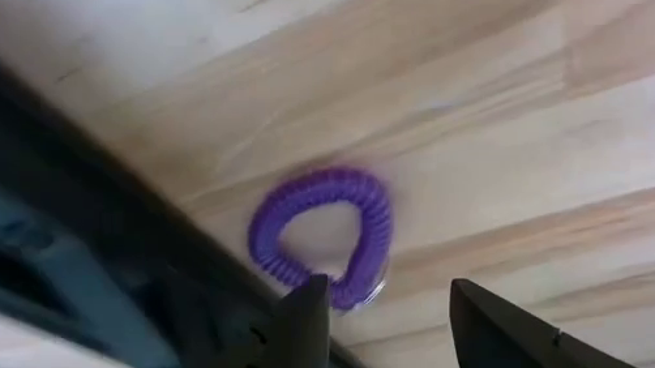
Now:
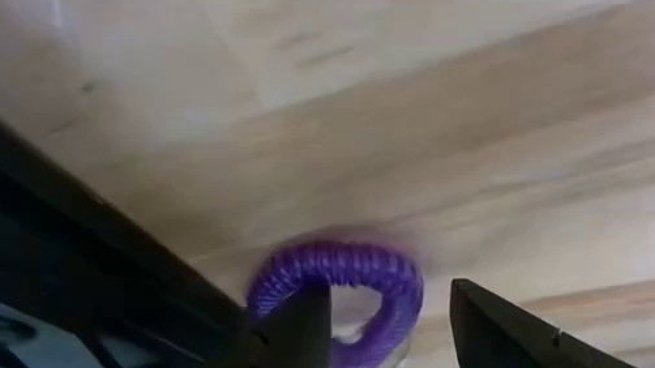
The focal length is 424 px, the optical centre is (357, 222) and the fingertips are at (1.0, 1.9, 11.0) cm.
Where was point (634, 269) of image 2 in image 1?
[561, 195]
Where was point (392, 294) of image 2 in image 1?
[366, 222]
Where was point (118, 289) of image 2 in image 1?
[119, 218]
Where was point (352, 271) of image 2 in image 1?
[329, 201]
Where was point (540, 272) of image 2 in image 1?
[481, 198]
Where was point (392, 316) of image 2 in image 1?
[368, 246]
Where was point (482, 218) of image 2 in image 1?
[414, 145]
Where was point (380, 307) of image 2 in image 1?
[358, 237]
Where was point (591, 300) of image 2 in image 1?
[536, 231]
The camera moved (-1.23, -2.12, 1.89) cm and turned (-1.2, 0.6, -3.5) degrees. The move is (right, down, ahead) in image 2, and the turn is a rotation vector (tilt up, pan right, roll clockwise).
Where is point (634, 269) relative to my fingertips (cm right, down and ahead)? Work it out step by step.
Match in image 1: (561, 195)
Lens distortion: small
Corrected for the turn = (561, 195) rotated by (1.2, -0.6, 3.5) degrees = (557, 199)
Shift in x = 557 - 634 = -77 px
Pixels from centre = 557 - 357 = 200 px
Depth = (focal length * move right - pixels from centre * move ahead) / shift = (424 * (-1.23) - 200 * 1.89) / (-77) = (-521.52 - 378) / (-77) = -899.52 / (-77) = 11.7 cm
Right of the camera ~ 7.8 cm
Down from the camera ~ 1.3 cm
Offset = (right, down, depth) - fingertips = (7.8, 1.3, 11.7) - (1.0, 1.9, 11.0) = (6.8, -0.6, 0.7) cm
Between the fingers? no
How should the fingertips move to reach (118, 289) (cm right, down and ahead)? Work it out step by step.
Match in image 1: (119, 218)
Lens distortion: small
Corrected for the turn = (119, 218) rotated by (1.2, -0.6, 3.5) degrees = (114, 194)
Shift in y = 194 - 289 = -95 px
Pixels from centre = 194 - 222 = -28 px
Depth = (focal length * move down - pixels from centre * move ahead) / shift = (424 * (-2.12) - (-28) * 1.89) / (-95) = (-898.88 - (-52.92)) / (-95) = -845.96 / (-95) = 8.9 cm
Right of the camera = (x - centre x) * depth / focal length = (118 - 357) * 8.9 / 424 = -5.0 cm
Down from the camera = (y - centre y) * depth / focal length = (289 - 222) * 8.9 / 424 = 1.4 cm
Offset = (right, down, depth) - fingertips = (-5.0, 1.4, 8.9) - (1.0, 1.9, 11.0) = (-6.0, -0.5, -2.1) cm
Between the fingers? no
